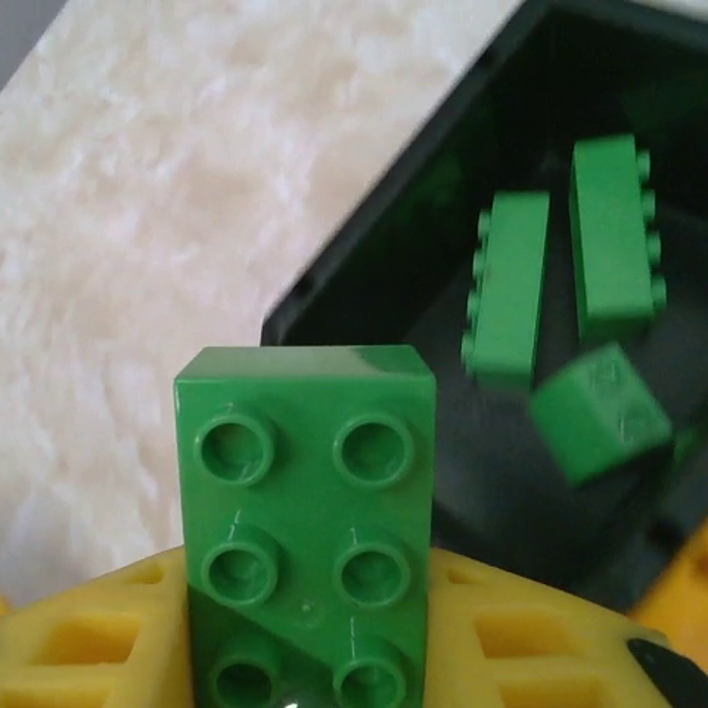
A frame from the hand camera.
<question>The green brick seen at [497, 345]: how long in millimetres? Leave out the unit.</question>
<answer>69</answer>
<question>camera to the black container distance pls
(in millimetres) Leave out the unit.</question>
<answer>188</answer>
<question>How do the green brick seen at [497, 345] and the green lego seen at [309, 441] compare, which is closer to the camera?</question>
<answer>green lego</answer>
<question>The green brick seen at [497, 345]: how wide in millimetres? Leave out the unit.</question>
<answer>21</answer>
